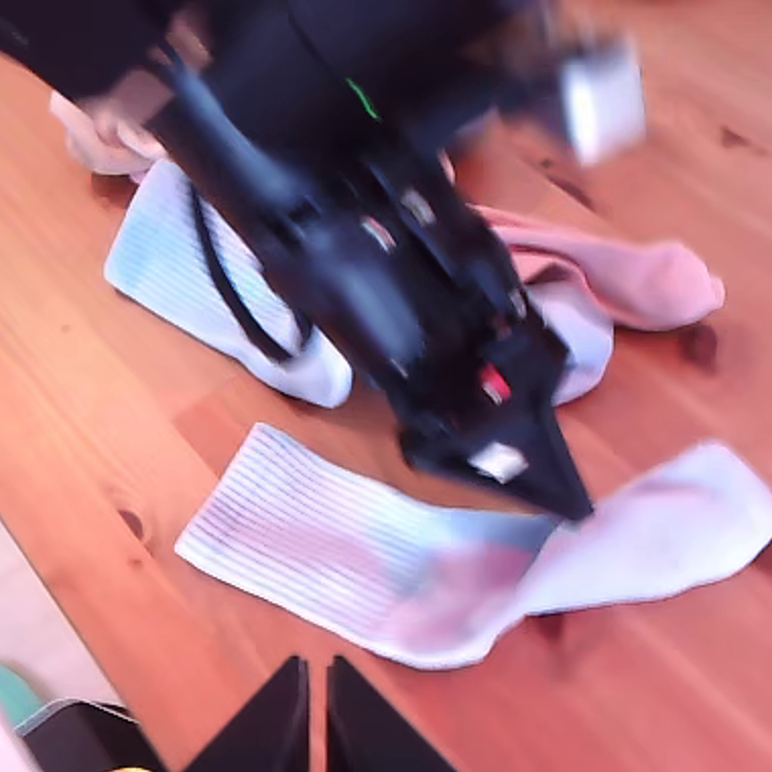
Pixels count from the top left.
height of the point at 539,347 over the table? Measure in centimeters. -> It's 12.1 centimetres up.
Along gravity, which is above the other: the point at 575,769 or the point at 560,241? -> It's the point at 560,241.
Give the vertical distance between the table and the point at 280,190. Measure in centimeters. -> It's 16.5 centimetres up.
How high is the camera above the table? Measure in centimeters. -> It's 34.6 centimetres up.
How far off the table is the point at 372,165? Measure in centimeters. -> Its height is 16.7 centimetres.
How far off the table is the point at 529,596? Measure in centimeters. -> Its height is 2.1 centimetres.
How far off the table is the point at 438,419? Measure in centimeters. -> Its height is 10.3 centimetres.
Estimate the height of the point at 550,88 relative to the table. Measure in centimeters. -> Its height is 17.6 centimetres.
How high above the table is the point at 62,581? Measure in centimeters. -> It's 0.0 centimetres up.
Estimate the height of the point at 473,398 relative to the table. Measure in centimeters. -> Its height is 11.0 centimetres.
